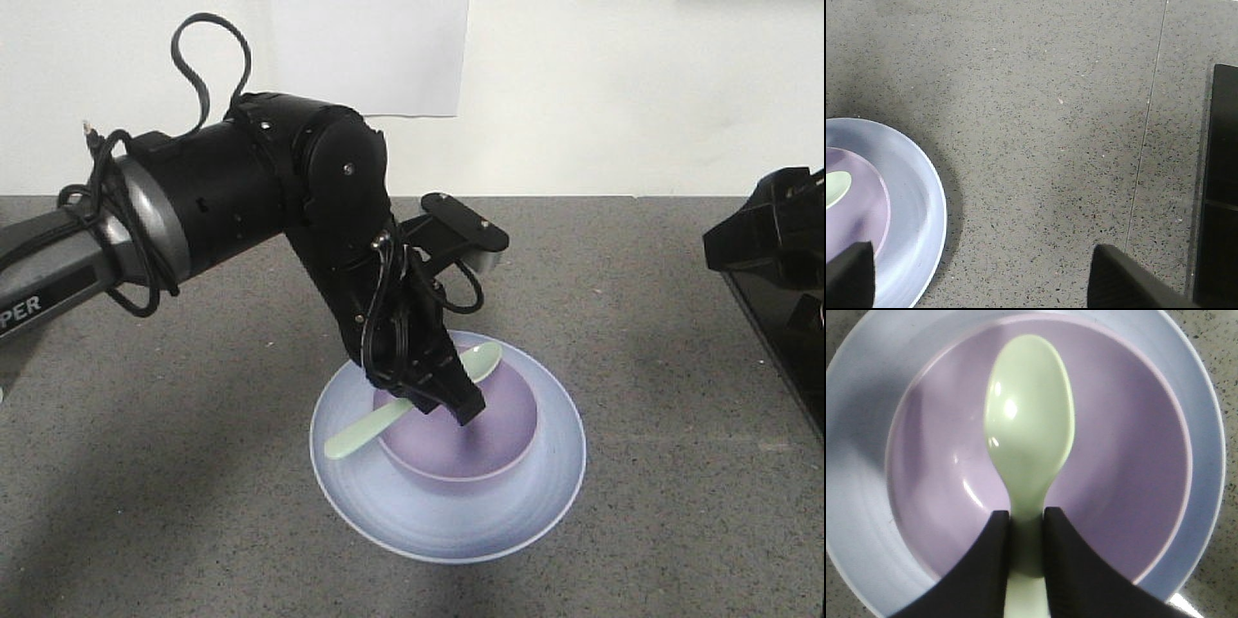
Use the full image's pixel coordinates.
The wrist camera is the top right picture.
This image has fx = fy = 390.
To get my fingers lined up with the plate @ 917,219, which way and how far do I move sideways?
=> 6.2 centimeters left.
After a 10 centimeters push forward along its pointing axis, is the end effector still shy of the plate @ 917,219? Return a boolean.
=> True
